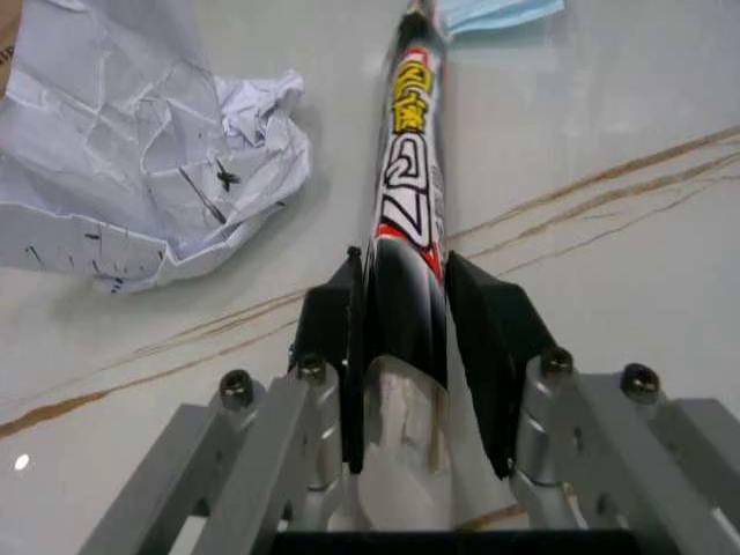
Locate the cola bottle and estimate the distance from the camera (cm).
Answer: I can't spot any cola bottle.
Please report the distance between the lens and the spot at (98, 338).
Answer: 14.0 cm.
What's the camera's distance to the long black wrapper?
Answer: 14.2 cm.
